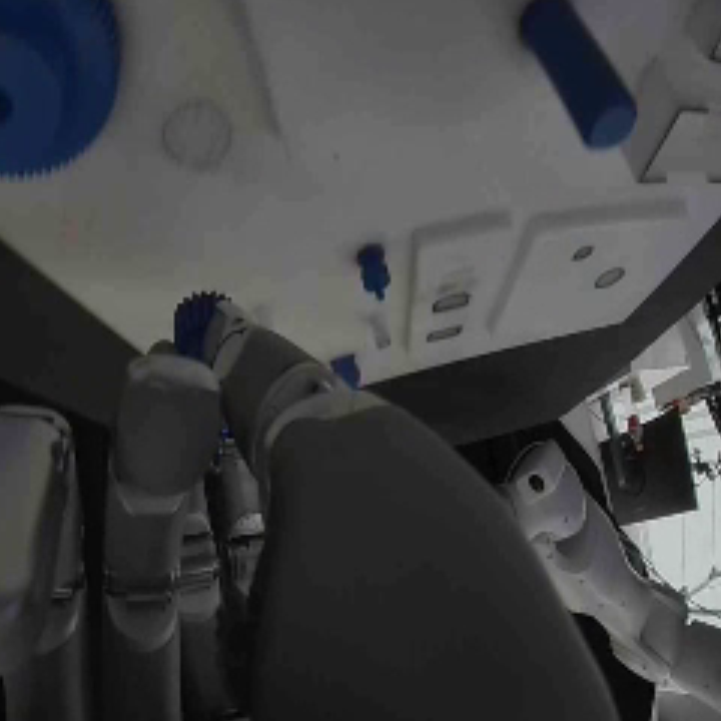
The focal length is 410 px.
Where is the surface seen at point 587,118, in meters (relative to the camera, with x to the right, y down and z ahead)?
(0.057, -0.050, 0.090)

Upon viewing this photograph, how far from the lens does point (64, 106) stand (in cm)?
8.0

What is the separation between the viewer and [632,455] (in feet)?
5.084

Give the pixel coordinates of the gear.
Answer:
(7, 52)

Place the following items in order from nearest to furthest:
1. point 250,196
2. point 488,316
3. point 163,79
point 163,79 → point 250,196 → point 488,316

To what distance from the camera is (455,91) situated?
0.122 m

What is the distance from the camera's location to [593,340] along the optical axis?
1.288 feet

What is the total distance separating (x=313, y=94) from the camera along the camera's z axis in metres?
0.118

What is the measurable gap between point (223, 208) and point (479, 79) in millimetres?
102

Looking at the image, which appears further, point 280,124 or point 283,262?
point 283,262

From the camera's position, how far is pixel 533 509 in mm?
415

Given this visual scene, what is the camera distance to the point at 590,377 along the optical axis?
51.1 centimetres

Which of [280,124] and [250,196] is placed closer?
[280,124]

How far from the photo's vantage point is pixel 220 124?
0.126 metres

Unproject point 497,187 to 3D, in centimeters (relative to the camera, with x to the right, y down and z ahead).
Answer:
(6.5, -6.7, 18.5)

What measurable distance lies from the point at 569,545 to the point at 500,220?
37.4 centimetres

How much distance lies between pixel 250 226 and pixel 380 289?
0.222 ft

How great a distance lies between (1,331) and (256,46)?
180 millimetres
